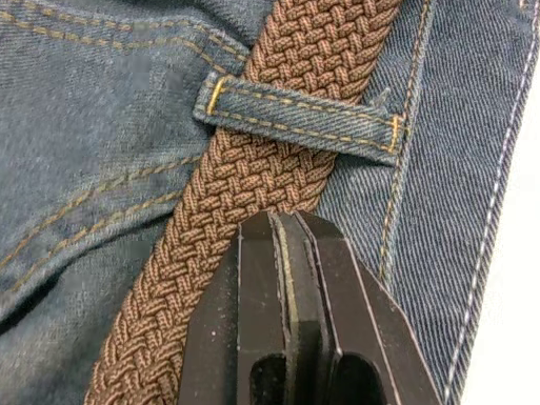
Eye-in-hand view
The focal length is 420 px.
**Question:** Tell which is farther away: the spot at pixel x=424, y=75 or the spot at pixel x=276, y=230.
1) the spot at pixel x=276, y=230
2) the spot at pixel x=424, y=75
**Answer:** 2)

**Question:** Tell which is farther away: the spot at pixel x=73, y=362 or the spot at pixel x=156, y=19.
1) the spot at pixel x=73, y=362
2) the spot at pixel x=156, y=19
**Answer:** 2)

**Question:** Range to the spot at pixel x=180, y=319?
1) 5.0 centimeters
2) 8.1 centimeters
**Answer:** 2)

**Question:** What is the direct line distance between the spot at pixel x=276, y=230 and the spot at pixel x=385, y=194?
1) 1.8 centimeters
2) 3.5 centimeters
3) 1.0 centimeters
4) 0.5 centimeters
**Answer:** 2)

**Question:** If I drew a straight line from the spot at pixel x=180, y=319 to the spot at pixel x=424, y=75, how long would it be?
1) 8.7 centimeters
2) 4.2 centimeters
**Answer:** 1)

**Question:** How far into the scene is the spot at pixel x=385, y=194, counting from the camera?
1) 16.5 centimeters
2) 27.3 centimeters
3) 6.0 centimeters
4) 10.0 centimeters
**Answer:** 4)

